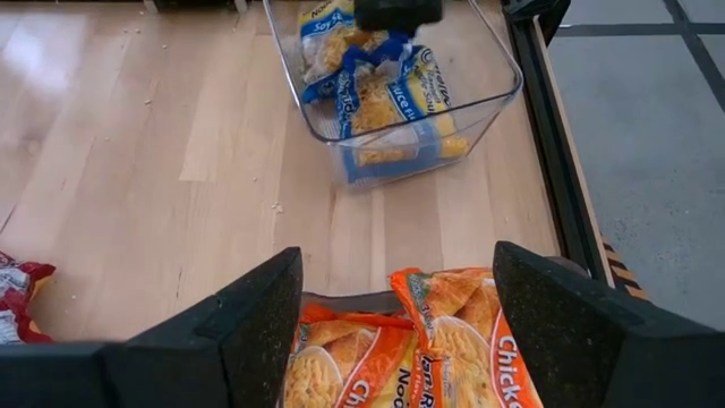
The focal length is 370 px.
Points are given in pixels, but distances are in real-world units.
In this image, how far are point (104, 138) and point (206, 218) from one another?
0.145 metres

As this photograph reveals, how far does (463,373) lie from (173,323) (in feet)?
0.554

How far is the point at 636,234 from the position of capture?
117.0 cm

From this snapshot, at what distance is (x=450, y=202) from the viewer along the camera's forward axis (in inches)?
12.97

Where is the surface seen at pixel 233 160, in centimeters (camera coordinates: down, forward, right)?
(-3.9, 34.8, -12.0)

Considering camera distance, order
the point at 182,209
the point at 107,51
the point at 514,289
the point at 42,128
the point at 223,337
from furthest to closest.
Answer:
the point at 107,51, the point at 42,128, the point at 182,209, the point at 514,289, the point at 223,337

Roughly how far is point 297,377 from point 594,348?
0.591 feet

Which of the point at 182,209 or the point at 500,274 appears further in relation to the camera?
the point at 182,209

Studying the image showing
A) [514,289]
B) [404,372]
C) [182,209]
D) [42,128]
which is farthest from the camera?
[42,128]

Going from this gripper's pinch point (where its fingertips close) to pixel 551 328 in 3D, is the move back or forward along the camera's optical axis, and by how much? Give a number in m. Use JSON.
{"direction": "back", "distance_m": 0.031}

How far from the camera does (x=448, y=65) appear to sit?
40.1cm

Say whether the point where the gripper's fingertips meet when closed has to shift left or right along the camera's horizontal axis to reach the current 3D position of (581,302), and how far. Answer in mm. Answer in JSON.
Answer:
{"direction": "right", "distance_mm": 31}

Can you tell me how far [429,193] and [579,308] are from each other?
26.7cm

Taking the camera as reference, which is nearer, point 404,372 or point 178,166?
point 404,372

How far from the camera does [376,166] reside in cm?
30.8

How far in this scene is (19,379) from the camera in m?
0.036

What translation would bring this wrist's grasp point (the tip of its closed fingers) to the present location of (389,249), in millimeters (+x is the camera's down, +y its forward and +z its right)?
(22, 202, 14)

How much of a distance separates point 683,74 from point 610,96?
350mm

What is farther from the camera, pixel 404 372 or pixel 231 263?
pixel 231 263

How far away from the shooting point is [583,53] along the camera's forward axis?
1.501m

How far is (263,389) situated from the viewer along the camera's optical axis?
0.253 feet

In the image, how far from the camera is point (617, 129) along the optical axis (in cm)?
134.0

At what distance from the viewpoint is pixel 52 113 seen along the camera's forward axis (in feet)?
1.223

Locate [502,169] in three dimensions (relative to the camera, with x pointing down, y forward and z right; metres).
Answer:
(-0.030, 0.343, 0.133)

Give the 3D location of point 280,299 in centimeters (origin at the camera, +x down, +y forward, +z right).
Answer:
(2.3, 8.5, -1.9)

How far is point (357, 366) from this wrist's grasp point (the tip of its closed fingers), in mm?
130
